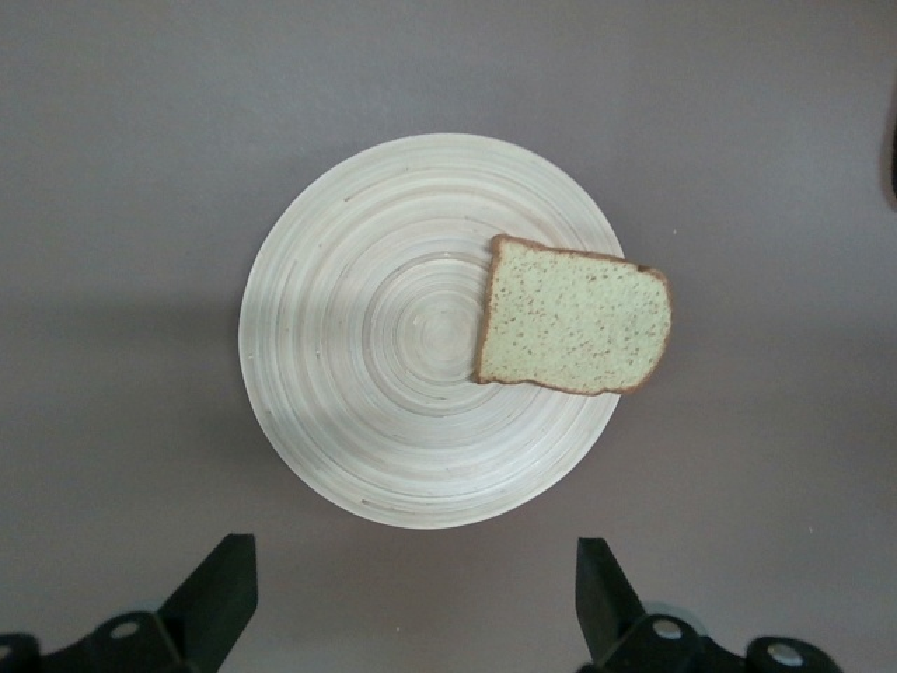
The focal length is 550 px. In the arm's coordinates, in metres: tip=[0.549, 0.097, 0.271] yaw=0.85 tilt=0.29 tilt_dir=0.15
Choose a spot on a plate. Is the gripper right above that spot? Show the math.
Plate: at (362, 309)
Spot straight below the gripper: (362, 336)
Gap right in the image ≈ 0.001 m
Gap up in the image ≈ 0.020 m
Image right, in the arm's axes = (cos(yaw), sin(yaw)) = (cos(0.85), sin(0.85)) = (0.660, 0.751)
Image up, in the arm's axes = (-sin(yaw), cos(yaw)) = (-0.751, 0.660)
Move = gap right × image right + gap up × image up = 0.001 × (0.660, 0.751) + 0.020 × (-0.751, 0.660) = (-0.014, 0.014) m
Goal = tip + move = (0.549, 0.097) + (-0.014, 0.014) = (0.535, 0.111) m
Length of the move = √((-0.014)² + 0.014²) = 0.01980 m
Lined up (within 0.02 m)? 0.01980 < 0.02, so yes
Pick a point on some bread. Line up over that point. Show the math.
Bread: at (578, 323)
Spot straight below the gripper: (362, 336)
Gap right in the image ≈ 0.160 m
Gap up in the image ≈ 0.005 m
Image right, in the arm's axes = (cos(yaw), sin(yaw)) = (cos(0.85), sin(0.85)) = (0.660, 0.751)
Image up, in the arm's axes = (-sin(yaw), cos(yaw)) = (-0.751, 0.660)
Move = gap right × image right + gap up × image up = 0.160 × (0.660, 0.751) + 0.005 × (-0.751, 0.660) = (0.102, 0.123) m
Goal = tip + move = (0.549, 0.097) + (0.102, 0.123) = (0.651, 0.220) m
Length of the move = √(0.102² + 0.123²) = 0.160 m
Already lined up (within 0.02 m)? 0.160 ≥ 0.02, so no
